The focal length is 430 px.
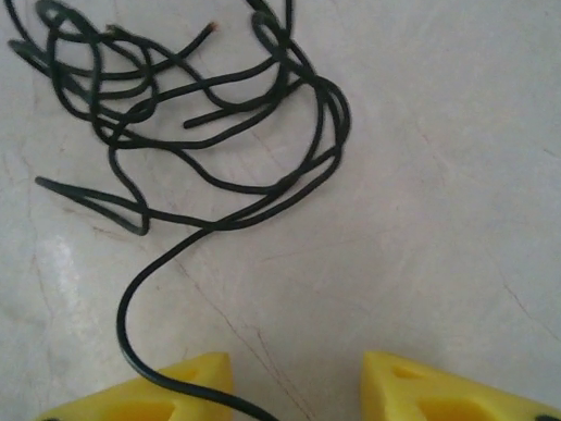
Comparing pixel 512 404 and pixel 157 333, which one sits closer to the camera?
pixel 512 404

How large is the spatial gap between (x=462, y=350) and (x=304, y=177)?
0.171 ft

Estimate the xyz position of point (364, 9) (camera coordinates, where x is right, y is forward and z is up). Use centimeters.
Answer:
(2.0, 10.3, 4.9)

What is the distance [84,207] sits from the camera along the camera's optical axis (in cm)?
10.3

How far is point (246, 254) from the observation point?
0.10m

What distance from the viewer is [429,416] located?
2.77 inches

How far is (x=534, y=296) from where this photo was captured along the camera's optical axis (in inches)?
3.66

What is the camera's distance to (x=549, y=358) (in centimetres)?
9.1

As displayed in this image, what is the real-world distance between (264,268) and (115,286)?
35mm

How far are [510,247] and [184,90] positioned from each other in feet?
0.27

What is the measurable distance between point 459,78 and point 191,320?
0.08m

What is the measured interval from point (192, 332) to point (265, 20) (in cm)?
7.5

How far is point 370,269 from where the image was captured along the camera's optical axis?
9.6 cm

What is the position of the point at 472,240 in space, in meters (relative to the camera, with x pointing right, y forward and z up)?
(0.043, 0.095, -0.007)

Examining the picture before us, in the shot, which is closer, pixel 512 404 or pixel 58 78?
pixel 512 404

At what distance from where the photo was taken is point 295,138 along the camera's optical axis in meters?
0.10

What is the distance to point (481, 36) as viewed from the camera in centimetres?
10.0

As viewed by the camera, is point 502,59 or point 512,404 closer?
point 512,404

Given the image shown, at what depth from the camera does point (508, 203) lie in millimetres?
95

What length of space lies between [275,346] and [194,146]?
1.96 inches

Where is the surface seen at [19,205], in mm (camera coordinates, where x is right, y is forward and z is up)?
(-63, 104, 1)
